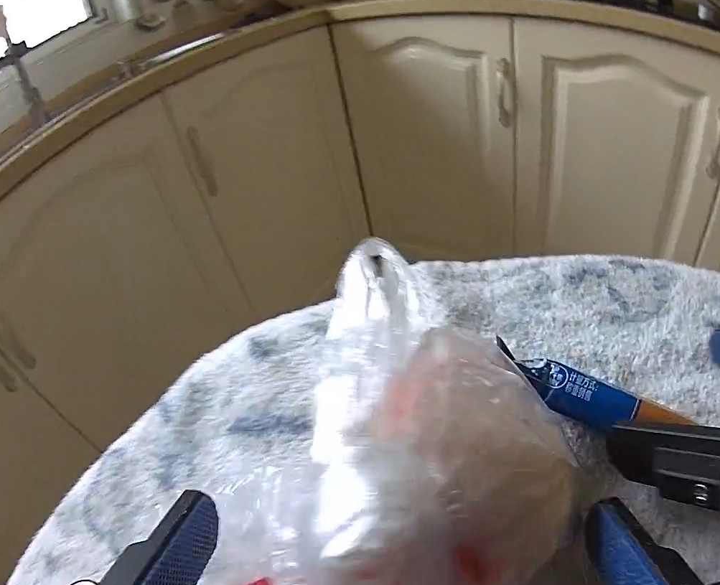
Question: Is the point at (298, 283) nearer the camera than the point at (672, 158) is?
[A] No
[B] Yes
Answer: [A] No

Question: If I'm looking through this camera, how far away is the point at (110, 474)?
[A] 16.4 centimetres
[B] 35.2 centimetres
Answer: [A] 16.4 centimetres

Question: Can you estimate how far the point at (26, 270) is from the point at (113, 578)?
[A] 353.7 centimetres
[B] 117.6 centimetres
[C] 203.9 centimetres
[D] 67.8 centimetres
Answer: [D] 67.8 centimetres

